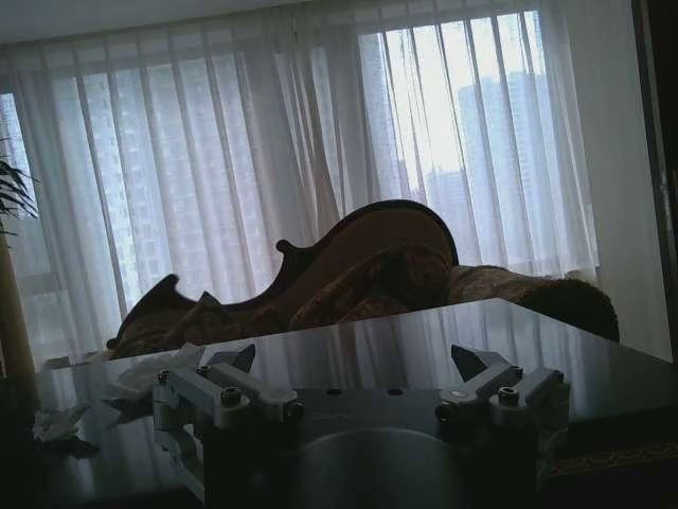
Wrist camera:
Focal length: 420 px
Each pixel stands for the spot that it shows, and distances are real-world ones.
Find the distance between the point at (594,294) and the point at (649,273). No need to be exact. Reply in plain English.
Somewhere around 1.0 m.
How far into the scene is the point at (649,273), counting from the camera? No need to be exact. Reply in plain English.
1.8 m from the camera.
how far away is the point at (655,42) from the point at (543,128)
No need to be exact. Reply in plain English.
Somewhere around 1.0 m.
What's the camera depth reading for the point at (543,128)? No need to be exact. Reply in plain English.
Looks like 2.6 m.
